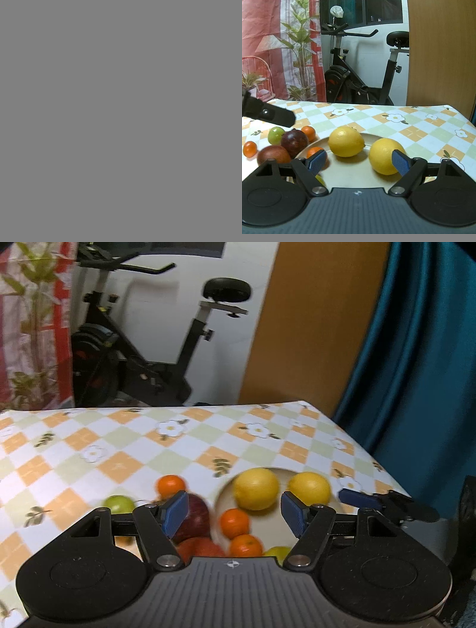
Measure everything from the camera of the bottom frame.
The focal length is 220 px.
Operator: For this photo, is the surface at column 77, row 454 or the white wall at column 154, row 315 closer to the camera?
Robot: The surface at column 77, row 454.
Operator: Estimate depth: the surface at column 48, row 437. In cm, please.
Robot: Around 30.9 cm.
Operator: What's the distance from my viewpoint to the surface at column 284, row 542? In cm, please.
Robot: Around 26.2 cm.
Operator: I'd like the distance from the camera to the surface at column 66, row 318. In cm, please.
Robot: Around 69.3 cm.
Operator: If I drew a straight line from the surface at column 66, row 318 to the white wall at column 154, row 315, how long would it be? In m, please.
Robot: Around 0.521 m.
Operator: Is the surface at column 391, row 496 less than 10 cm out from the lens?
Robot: No.
